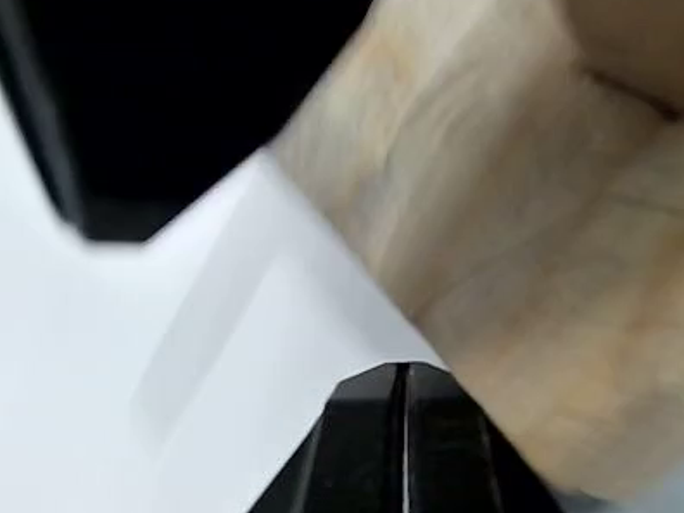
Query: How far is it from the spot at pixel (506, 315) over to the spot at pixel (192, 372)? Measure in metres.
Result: 0.10 m.
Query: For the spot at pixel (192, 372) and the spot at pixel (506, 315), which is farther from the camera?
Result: The spot at pixel (192, 372).
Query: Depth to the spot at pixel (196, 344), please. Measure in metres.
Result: 0.16 m.
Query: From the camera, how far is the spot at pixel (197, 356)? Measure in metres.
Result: 0.15 m.
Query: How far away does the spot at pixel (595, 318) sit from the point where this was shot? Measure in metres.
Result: 0.07 m.
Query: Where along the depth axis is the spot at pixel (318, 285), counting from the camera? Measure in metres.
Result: 0.13 m.
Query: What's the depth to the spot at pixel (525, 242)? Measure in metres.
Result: 0.08 m.
